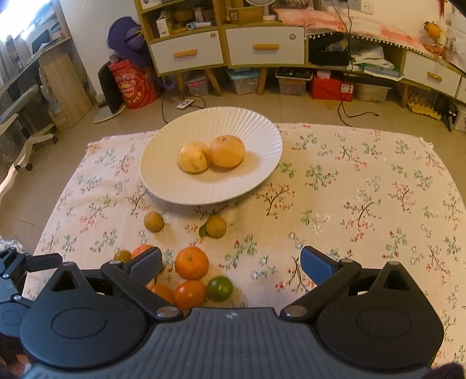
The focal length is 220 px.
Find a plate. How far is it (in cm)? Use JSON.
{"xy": [174, 186], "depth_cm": 28.7}
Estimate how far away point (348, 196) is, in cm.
26.5
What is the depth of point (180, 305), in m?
0.21
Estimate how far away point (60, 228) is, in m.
0.30
